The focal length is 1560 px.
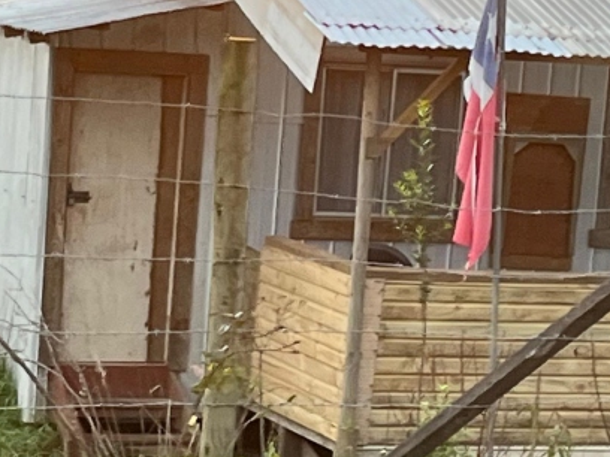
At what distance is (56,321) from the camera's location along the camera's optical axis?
32.1ft

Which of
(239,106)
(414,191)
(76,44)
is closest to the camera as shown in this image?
(239,106)

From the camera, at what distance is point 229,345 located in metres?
4.93

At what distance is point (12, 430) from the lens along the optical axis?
9597 mm

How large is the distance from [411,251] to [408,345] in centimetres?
228

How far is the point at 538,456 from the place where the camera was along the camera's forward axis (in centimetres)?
799

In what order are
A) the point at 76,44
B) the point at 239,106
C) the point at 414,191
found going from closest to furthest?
1. the point at 239,106
2. the point at 414,191
3. the point at 76,44

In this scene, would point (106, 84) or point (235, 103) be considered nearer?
point (235, 103)

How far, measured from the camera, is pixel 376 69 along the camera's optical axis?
25.7 ft

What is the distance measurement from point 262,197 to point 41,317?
159cm

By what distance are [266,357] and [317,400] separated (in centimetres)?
84

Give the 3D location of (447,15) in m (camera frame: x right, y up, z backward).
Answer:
(0.76, 1.13, -8.30)

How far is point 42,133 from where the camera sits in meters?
9.73

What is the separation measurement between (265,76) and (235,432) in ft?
17.0

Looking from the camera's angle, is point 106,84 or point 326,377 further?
point 106,84

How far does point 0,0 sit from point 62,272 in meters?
2.19

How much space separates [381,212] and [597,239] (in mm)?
1618

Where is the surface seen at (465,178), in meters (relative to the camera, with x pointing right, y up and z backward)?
(0.64, 0.20, -6.19)

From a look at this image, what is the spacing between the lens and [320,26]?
770 cm

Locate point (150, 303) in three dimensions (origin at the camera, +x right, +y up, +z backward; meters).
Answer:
(-1.00, -0.49, -10.10)

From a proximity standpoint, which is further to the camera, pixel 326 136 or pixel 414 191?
pixel 326 136

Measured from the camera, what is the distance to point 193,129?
1003 centimetres

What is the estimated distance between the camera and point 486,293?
8047 millimetres
